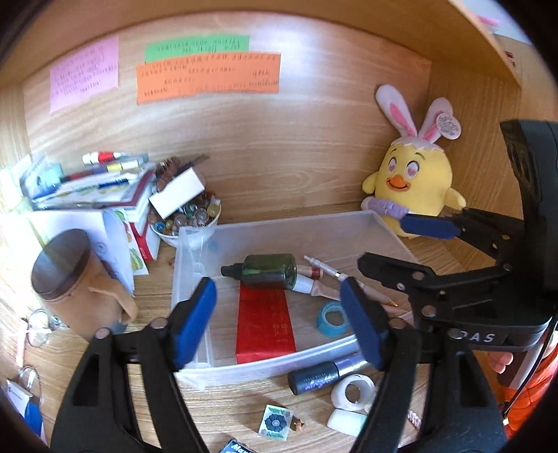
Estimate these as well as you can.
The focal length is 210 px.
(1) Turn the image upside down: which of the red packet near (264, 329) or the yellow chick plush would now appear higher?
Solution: The red packet.
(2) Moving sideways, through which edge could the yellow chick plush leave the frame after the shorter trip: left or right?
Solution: Right.
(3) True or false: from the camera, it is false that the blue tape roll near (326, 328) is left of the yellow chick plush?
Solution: False.
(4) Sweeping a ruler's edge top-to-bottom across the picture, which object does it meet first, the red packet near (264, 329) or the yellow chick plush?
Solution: The yellow chick plush.
